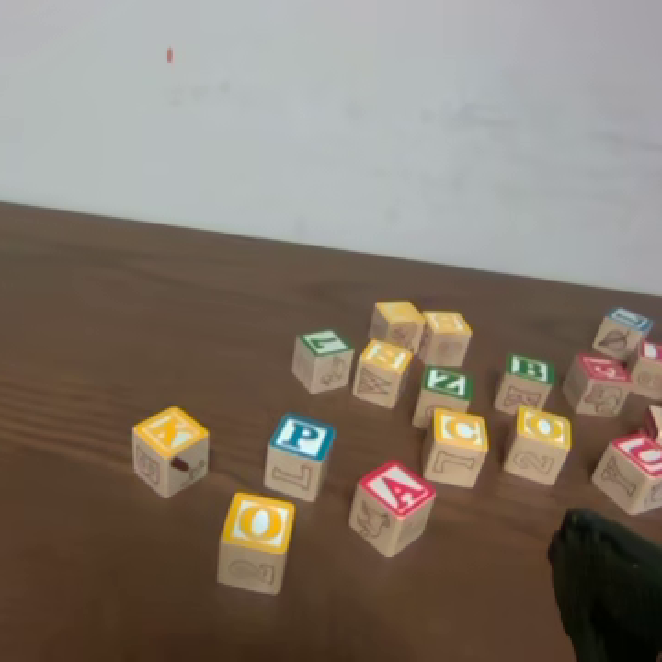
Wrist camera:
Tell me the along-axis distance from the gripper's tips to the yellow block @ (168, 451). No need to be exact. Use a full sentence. Ignoring sideways offset, the yellow block @ (168, 451) is ahead of the fingertips along the gripper's pointing direction by 7 in.
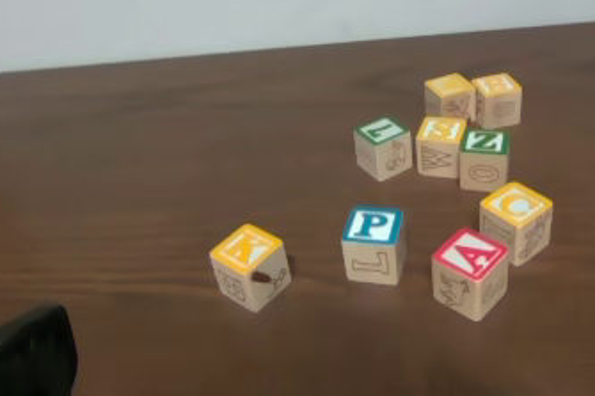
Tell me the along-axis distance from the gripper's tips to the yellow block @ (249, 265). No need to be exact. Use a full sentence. Ignoring sideways offset, the yellow block @ (249, 265) is ahead of the fingertips along the gripper's pointing direction by 7 in.
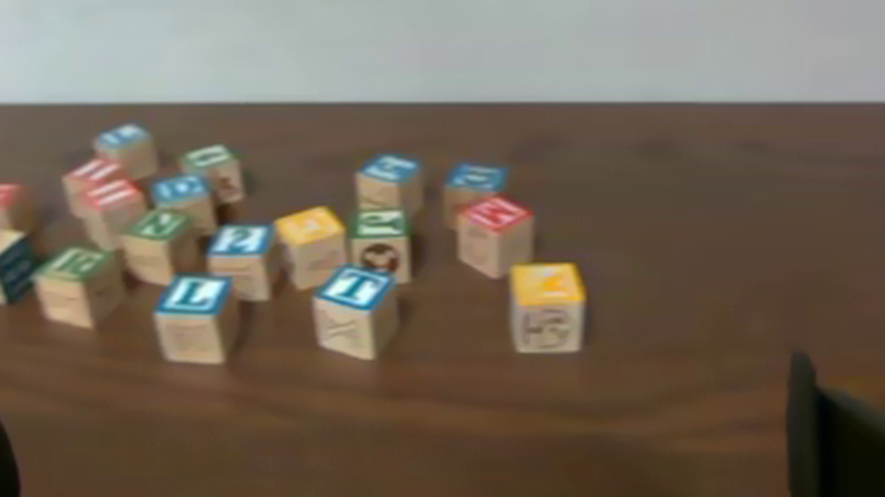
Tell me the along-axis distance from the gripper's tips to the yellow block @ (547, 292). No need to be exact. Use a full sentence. Ignoring sideways offset, the yellow block @ (547, 292) is ahead of the fingertips along the gripper's pointing direction by 9 in.
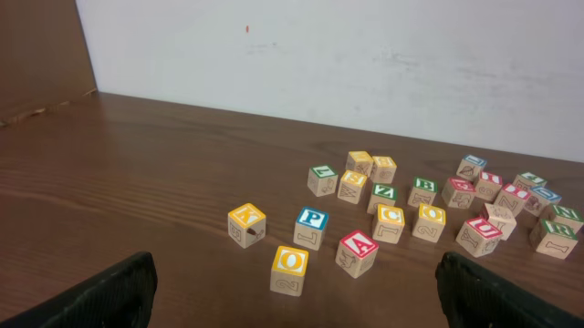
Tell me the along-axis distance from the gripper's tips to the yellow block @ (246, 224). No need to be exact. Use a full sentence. Ignoring sideways offset, the yellow block @ (246, 224) is ahead of the fingertips along the gripper's pointing direction by 7 in.
